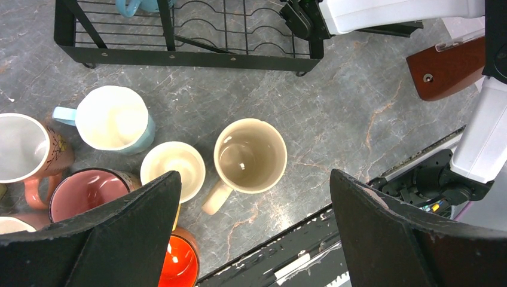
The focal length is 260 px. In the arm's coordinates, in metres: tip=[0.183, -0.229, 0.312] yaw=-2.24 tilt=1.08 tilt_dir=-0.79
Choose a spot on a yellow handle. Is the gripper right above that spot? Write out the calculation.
Yellow handle: at (220, 191)
Going straight down, the gripper lands at: (223, 185)
Offset right in the picture ≈ -0.003 m
Offset up in the picture ≈ -0.007 m
Picture right, in the arm's axes = (cos(yaw), sin(yaw)) = (cos(-2.24), sin(-2.24)) = (-0.620, -0.784)
Picture up, in the arm's axes = (-sin(yaw), cos(yaw)) = (0.784, -0.620)
Move = offset right × picture right + offset up × picture up = -0.003 × (-0.620, -0.784) + (-0.007) × (0.784, -0.620) = (-0.004, 0.007) m
Goal = tip + move = (0.183, -0.229) + (-0.004, 0.007) = (0.179, -0.222) m
Distance to move = √((-0.004)² + 0.007²) = 0.008 m
Lined up (within 0.02 m)? 0.008 < 0.02, so yes
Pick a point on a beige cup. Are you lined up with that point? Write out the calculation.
Beige cup: at (250, 149)
Going straight down, the gripper lands at: (223, 185)
Offset right in the picture ≈ 0.057 m
Offset up in the picture ≈ 0.064 m
Picture right, in the arm's axes = (cos(yaw), sin(yaw)) = (cos(-2.24), sin(-2.24)) = (-0.620, -0.784)
Picture up, in the arm's axes = (-sin(yaw), cos(yaw)) = (0.784, -0.620)
Move = offset right × picture right + offset up × picture up = 0.057 × (-0.620, -0.784) + 0.064 × (0.784, -0.620) = (0.015, -0.084) m
Goal = tip + move = (0.183, -0.229) + (0.015, -0.084) = (0.198, -0.313) m
Distance to move = √(0.015² + (-0.084)²) = 0.085 m
Lined up (within 0.02 m)? 0.085 ≥ 0.02, so no
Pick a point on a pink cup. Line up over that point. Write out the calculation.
Pink cup: at (94, 186)
Going straight down, the gripper lands at: (223, 185)
Offset right in the picture ≈ -0.182 m
Offset up in the picture ≈ 0.000 m
Picture right, in the arm's axes = (cos(yaw), sin(yaw)) = (cos(-2.24), sin(-2.24)) = (-0.620, -0.784)
Picture up, in the arm's axes = (-sin(yaw), cos(yaw)) = (0.784, -0.620)
Move = offset right × picture right + offset up × picture up = -0.182 × (-0.620, -0.784) + 0.000 × (0.784, -0.620) = (0.113, 0.143) m
Goal = tip + move = (0.183, -0.229) + (0.113, 0.143) = (0.296, -0.086) m
Distance to move = √(0.113² + 0.143²) = 0.182 m
Lined up before the move (within 0.02 m)? 0.182 ≥ 0.02, so no
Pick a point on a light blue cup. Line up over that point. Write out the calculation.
Light blue cup: at (111, 119)
Going straight down, the gripper lands at: (223, 185)
Offset right in the picture ≈ -0.164 m
Offset up in the picture ≈ 0.101 m
Picture right, in the arm's axes = (cos(yaw), sin(yaw)) = (cos(-2.24), sin(-2.24)) = (-0.620, -0.784)
Picture up, in the arm's axes = (-sin(yaw), cos(yaw)) = (0.784, -0.620)
Move = offset right × picture right + offset up × picture up = -0.164 × (-0.620, -0.784) + 0.101 × (0.784, -0.620) = (0.181, 0.066) m
Goal = tip + move = (0.183, -0.229) + (0.181, 0.066) = (0.364, -0.163) m
Distance to move = √(0.181² + 0.066²) = 0.193 m
Lined up before the move (within 0.02 m)? 0.193 ≥ 0.02, so no
